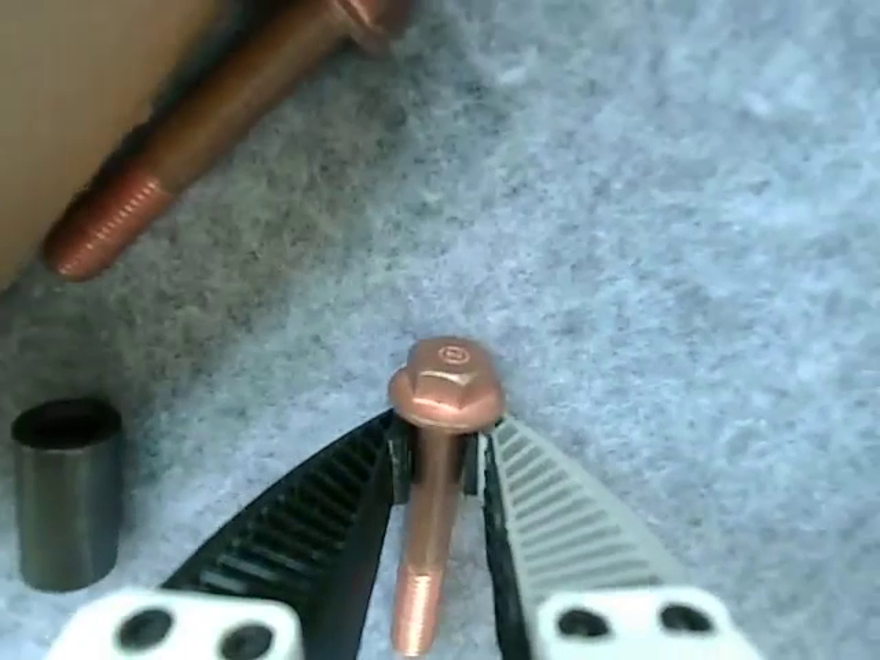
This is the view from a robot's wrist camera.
**Question:** How far into the scene is the copper bolt @ <437, 473>, counting from the camera? (Unit: cm)
**Answer:** 11.3

**Question:** The loose dark sleeve @ <68, 494>: how long? (Unit: cm)
**Answer:** 3.7

**Question:** If I'm looking through this camera, how far away is the loose dark sleeve @ <68, 494>? (Unit: cm)
**Answer:** 11.2

